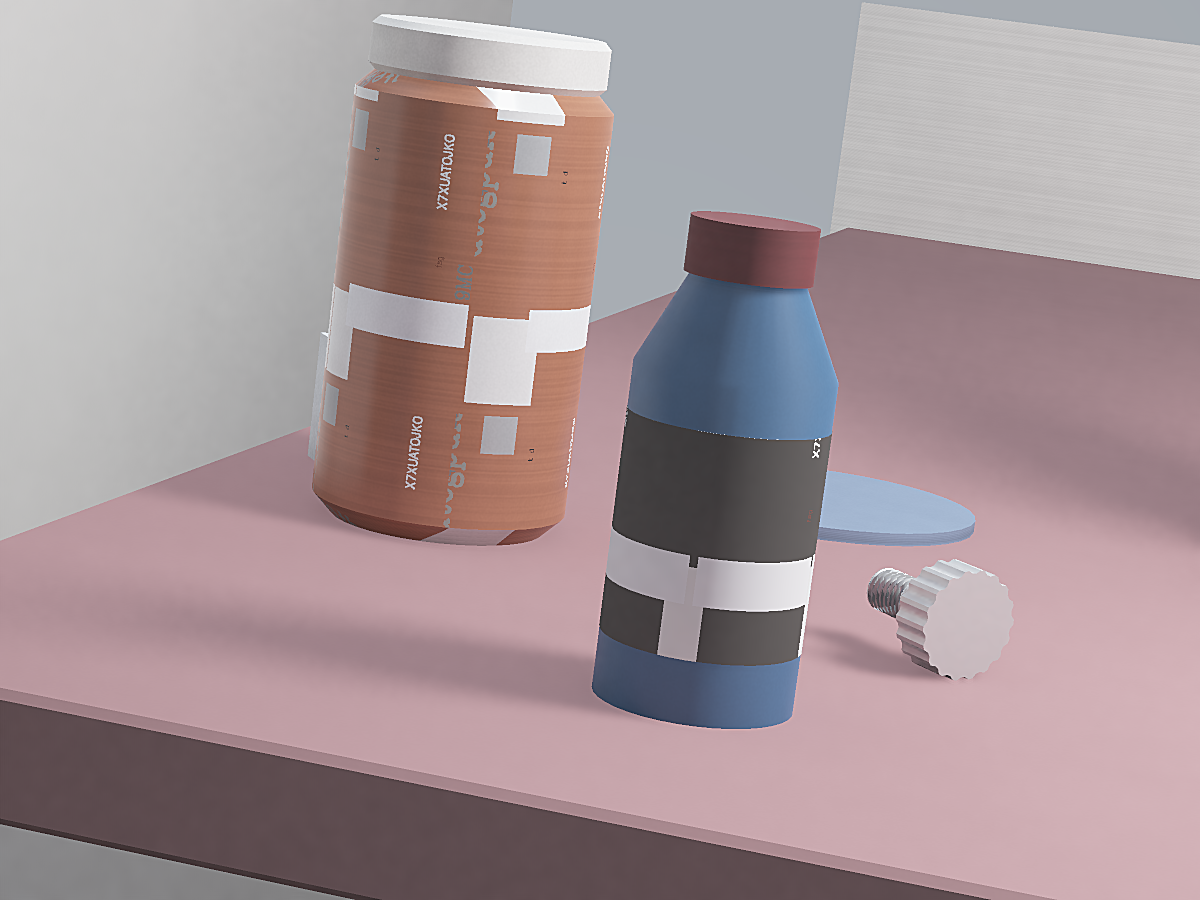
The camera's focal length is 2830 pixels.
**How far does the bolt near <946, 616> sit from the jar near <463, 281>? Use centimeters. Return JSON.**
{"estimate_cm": 16.8}

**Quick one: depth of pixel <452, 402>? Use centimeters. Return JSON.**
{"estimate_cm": 78.4}

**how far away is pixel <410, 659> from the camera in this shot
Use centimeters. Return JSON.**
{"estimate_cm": 66.8}

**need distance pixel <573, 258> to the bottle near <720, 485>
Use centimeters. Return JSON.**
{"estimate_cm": 17.6}

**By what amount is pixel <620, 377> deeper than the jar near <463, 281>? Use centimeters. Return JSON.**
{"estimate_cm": 36.6}

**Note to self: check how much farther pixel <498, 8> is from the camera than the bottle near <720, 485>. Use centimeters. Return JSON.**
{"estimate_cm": 134.3}

